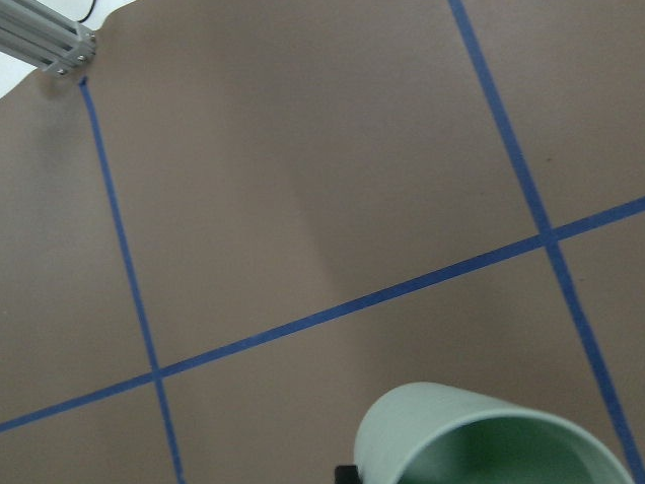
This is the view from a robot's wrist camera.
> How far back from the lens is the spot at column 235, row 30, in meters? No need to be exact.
0.49
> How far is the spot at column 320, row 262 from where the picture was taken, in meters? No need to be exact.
0.44
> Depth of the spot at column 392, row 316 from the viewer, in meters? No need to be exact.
0.41
